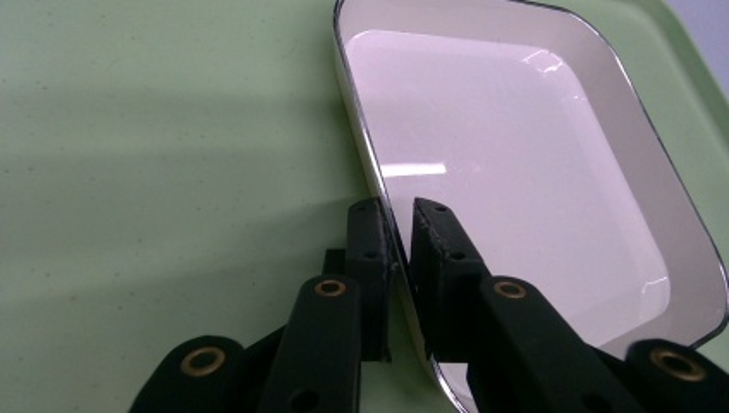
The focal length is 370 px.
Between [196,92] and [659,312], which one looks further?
[659,312]

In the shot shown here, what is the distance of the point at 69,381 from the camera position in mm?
80

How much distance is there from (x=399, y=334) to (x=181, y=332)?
54mm

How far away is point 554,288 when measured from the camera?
133 millimetres

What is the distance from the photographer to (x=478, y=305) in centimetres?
6.8

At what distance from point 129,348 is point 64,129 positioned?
0.193 ft

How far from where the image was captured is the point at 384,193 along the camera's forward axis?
0.311 ft

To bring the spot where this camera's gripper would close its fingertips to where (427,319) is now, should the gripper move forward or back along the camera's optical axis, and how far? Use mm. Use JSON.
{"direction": "back", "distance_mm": 32}

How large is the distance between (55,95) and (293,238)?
7.3cm

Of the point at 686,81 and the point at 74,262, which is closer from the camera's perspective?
the point at 74,262

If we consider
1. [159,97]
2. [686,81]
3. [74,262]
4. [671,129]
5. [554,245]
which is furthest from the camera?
[686,81]

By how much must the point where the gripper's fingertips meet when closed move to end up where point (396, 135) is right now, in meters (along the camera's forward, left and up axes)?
(0.014, -0.001, 0.032)

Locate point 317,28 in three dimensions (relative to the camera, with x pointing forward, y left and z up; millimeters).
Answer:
(138, 18, 66)

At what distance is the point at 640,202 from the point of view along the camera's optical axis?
6.91 inches

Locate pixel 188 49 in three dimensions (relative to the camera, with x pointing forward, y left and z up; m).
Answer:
(0.117, 0.056, 0.050)

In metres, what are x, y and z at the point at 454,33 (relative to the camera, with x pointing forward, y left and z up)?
(0.167, -0.040, 0.078)

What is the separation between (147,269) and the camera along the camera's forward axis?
93mm

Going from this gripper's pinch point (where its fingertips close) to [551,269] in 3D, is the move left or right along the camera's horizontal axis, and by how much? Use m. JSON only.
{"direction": "right", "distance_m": 0.059}

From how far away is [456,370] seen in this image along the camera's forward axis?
10.1cm

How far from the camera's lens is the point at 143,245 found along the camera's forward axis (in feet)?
0.310

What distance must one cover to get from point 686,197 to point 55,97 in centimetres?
23.4

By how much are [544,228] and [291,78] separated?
11.1 centimetres

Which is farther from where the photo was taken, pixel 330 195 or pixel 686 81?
pixel 686 81

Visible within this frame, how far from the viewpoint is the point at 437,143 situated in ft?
0.447

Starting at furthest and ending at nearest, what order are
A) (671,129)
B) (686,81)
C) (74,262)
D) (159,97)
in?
1. (686,81)
2. (671,129)
3. (159,97)
4. (74,262)

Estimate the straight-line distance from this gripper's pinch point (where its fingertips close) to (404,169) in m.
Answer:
0.022

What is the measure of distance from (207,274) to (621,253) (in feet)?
0.548
